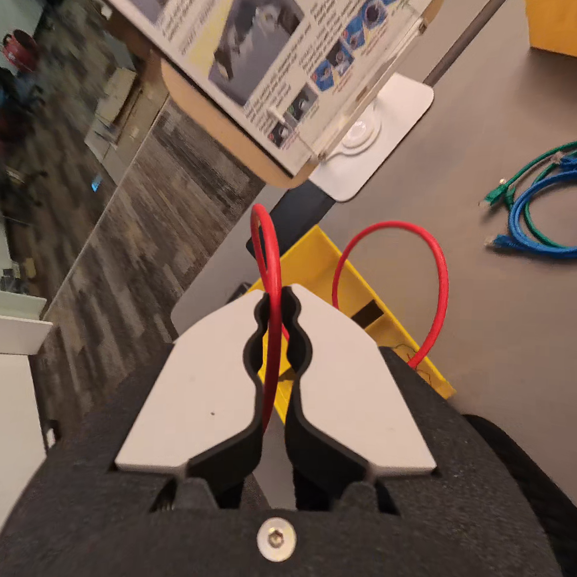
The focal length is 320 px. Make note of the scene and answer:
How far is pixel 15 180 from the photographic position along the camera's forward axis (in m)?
3.927

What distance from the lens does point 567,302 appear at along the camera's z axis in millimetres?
400

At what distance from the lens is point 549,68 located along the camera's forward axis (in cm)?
48.1

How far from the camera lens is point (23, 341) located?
2810 mm

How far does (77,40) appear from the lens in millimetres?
4162

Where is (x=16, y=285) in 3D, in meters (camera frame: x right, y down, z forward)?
(-2.786, 0.001, 3.239)

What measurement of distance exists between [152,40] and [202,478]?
0.457 meters

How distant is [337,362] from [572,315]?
0.447 meters

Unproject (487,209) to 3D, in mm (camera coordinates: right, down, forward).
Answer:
(281, -107, 476)

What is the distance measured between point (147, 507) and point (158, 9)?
0.469 metres

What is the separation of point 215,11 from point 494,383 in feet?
1.806

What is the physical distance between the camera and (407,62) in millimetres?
607

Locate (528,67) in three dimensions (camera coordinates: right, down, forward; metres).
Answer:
(0.340, -0.309, 0.496)

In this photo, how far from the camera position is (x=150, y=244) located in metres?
2.261

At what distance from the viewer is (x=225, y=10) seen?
380mm

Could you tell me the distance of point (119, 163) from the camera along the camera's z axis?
2796 millimetres
